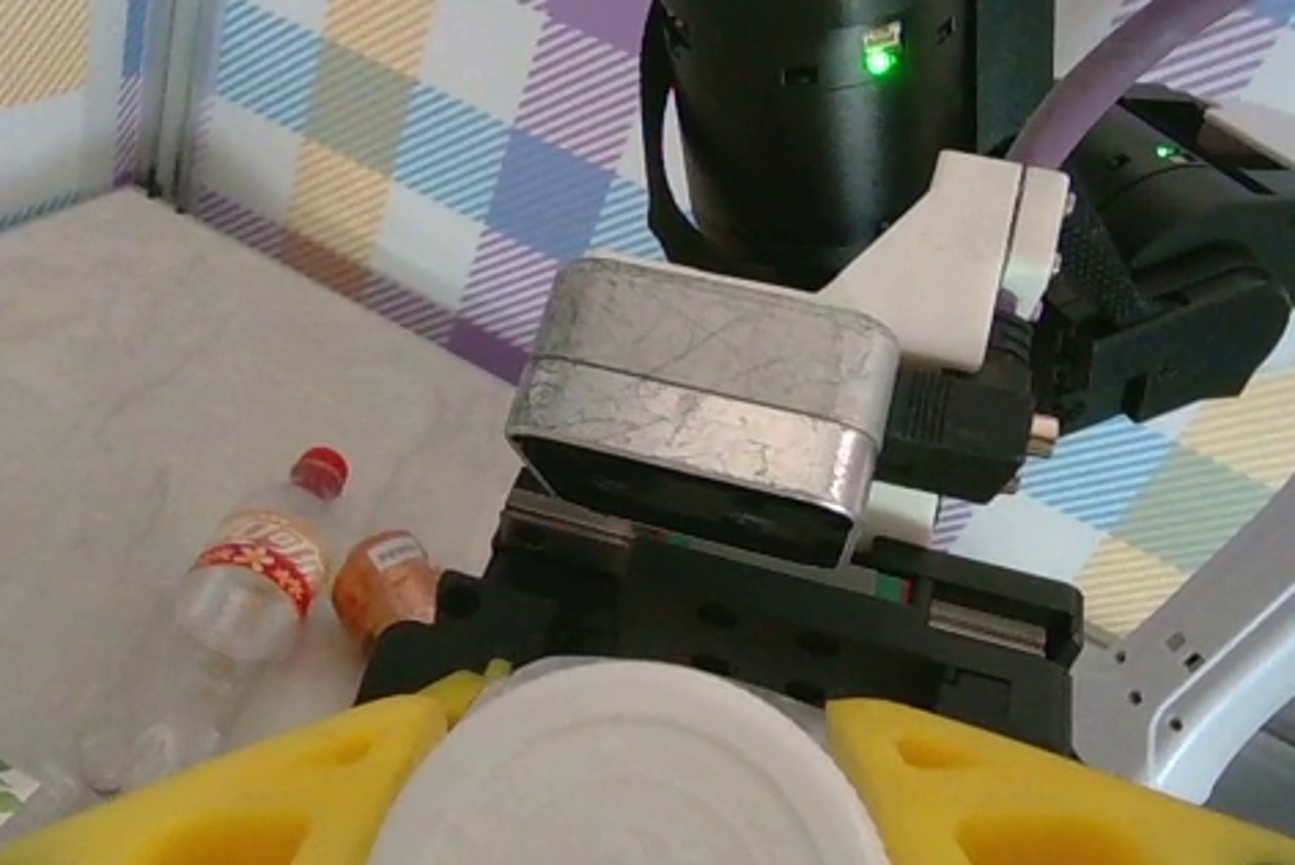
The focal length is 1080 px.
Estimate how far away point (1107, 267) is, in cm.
22.6
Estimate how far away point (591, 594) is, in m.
0.185
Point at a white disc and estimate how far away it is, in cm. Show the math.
Position in the image: (626, 833)
Edge pixels: (379, 833), (876, 833)
Size in pixels = 876 - 379 = 497 px
Physical size: about 3.1 cm
Distance from the camera = focal length * physical size / size in pixels = 1080 * 3.1 / 497 = 6.7 cm
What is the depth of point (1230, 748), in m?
0.439
